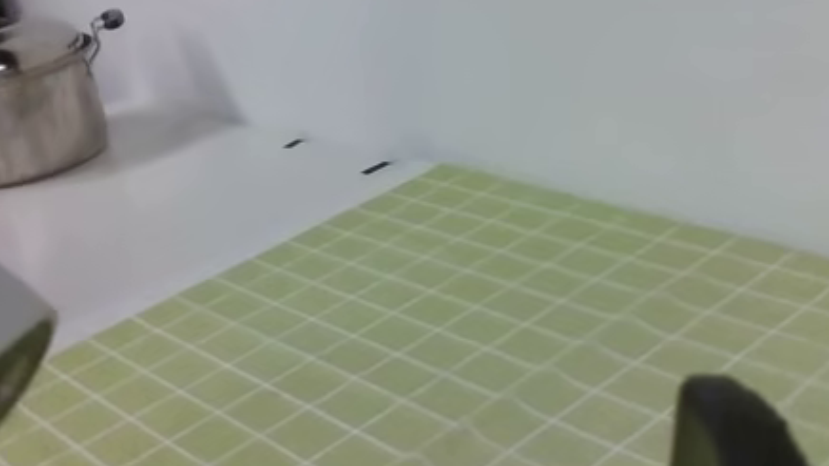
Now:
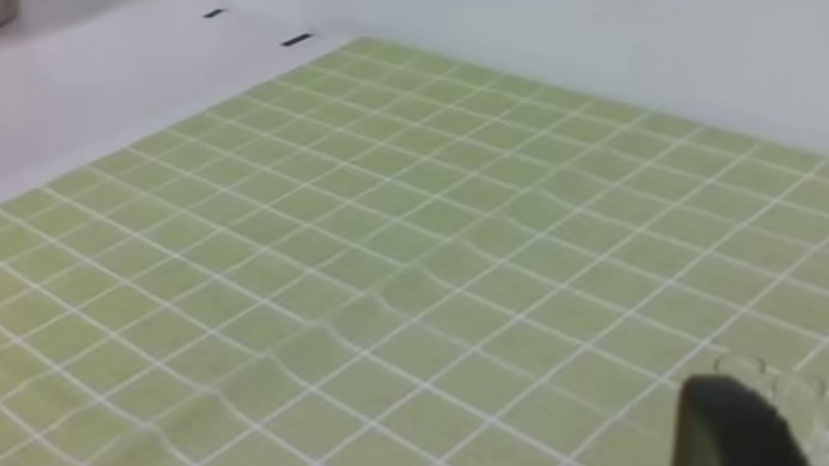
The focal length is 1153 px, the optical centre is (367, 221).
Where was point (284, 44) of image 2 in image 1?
[364, 172]
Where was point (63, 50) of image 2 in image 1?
[150, 182]
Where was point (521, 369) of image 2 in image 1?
out of view
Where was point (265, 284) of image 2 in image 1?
[356, 415]
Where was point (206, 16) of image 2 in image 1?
[286, 146]
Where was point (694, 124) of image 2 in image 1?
[784, 248]
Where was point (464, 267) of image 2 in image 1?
[558, 396]
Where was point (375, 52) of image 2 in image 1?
[455, 179]
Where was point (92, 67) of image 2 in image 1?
[178, 198]
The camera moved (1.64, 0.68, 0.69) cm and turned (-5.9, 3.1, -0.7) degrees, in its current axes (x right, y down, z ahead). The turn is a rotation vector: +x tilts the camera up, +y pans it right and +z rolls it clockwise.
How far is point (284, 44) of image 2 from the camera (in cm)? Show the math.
Match in image 1: (364, 172)
Lens distortion: small
With the camera's turn undone = (364, 172) rotated by (5.9, -3.1, 0.7) degrees = (302, 51)
Parallax in x = 302 - 284 = 18 px
Pixels from centre = 302 - 367 = -65 px
Depth = (focal length × move right - pixels from centre × move ahead) / parallax = (1153 × 1.64 - (-65) × 0.69) / 18 = (1890.92 - (-44.85)) / 18 = 1935.77 / 18 = 107.5 cm
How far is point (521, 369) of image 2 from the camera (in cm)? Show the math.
Match in image 1: out of view, so can't triangulate
Estimated depth ≈ 60.7 cm
